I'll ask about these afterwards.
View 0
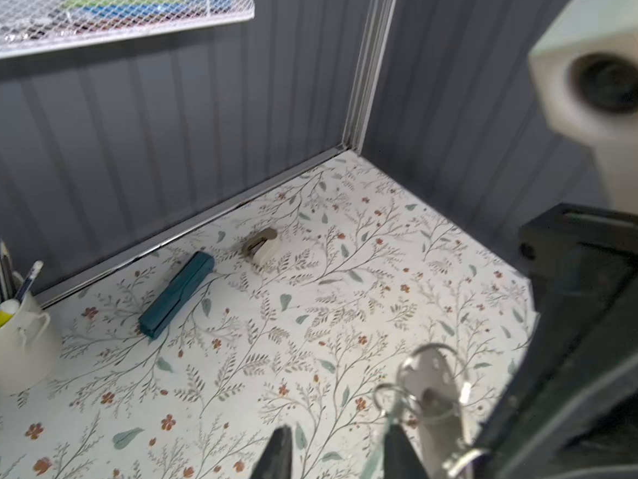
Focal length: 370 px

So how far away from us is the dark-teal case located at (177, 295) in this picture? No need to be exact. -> The dark-teal case located at (177, 295) lies at roughly 54 cm from the camera.
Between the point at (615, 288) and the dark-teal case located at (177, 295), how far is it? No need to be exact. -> The dark-teal case located at (177, 295) and the point at (615, 288) sit about 53 cm from each other.
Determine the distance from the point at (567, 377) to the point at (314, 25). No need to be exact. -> Going straight from the point at (567, 377) to the point at (314, 25) covers 67 cm.
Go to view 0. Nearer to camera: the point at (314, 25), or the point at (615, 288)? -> Weighing the point at (314, 25) against the point at (615, 288) for camera distance, the nearer is the point at (615, 288).
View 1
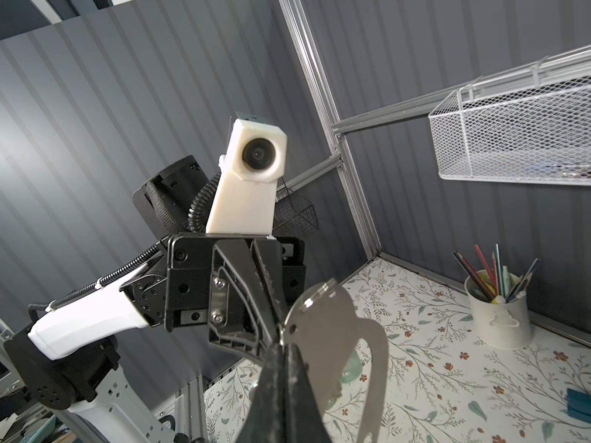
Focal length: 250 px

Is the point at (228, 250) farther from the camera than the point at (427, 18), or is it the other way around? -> Of the point at (228, 250) and the point at (427, 18), the camera is farther from the point at (427, 18).
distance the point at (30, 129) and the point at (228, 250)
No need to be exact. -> The straight-line distance between the point at (30, 129) and the point at (228, 250) is 71 cm.
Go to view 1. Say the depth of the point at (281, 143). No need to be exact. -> The point at (281, 143) sits 15 cm from the camera.
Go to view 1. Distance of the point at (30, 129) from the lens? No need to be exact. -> The point at (30, 129) sits 53 cm from the camera.
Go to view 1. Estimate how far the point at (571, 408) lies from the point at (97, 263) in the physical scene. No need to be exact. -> Between the point at (97, 263) and the point at (571, 408), the distance is 98 cm.
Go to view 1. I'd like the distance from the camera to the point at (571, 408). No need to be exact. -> Relative to the camera, the point at (571, 408) sits at a depth of 41 cm.
